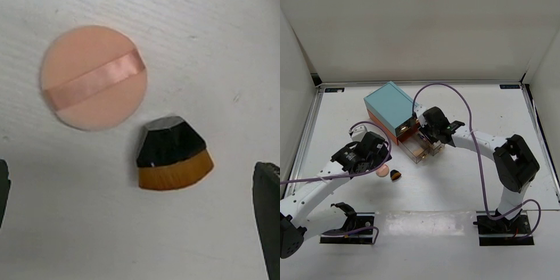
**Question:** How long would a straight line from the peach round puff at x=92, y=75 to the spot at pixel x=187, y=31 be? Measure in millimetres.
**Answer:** 63mm.

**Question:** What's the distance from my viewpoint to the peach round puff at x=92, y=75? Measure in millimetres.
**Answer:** 247mm.

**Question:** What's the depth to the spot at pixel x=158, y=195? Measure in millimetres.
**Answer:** 290mm.

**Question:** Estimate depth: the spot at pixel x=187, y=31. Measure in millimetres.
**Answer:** 263mm.

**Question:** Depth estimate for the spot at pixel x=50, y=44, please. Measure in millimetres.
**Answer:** 247mm.

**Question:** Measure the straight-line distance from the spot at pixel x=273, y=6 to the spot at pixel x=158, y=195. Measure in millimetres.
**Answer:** 138mm.

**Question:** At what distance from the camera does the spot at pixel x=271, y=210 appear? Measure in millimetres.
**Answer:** 128mm.

